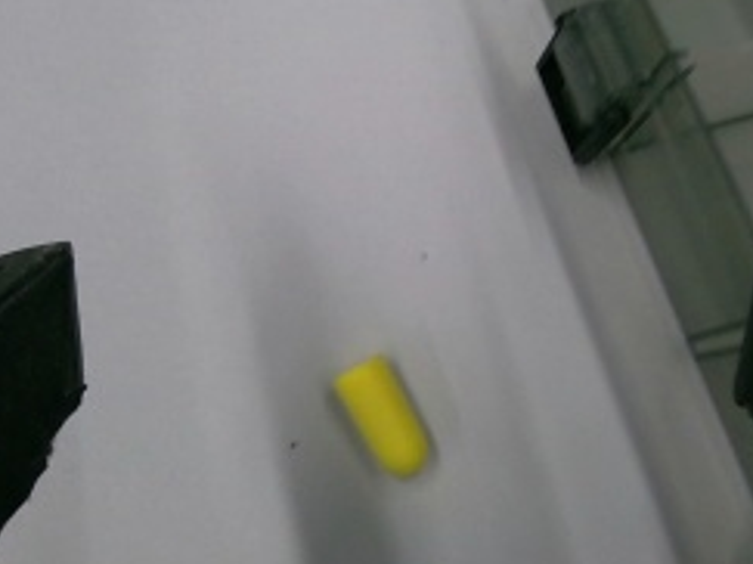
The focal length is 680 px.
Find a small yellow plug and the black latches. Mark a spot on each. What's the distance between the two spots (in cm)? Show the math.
Small yellow plug: pixel (382, 416), depth ≈ 13.6 cm
Black latches: pixel (577, 85), depth ≈ 14.1 cm
Offset in the image plane ≈ 7.9 cm
Depth offset = 14.1 − 13.6 = 0.5 cm
Distance = √(offset in the image plane² + depth offset²) = √(7.9² + 0.5²) = 7.9 cm
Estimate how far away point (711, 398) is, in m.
0.14
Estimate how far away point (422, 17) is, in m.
0.18
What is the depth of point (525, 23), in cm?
17.5
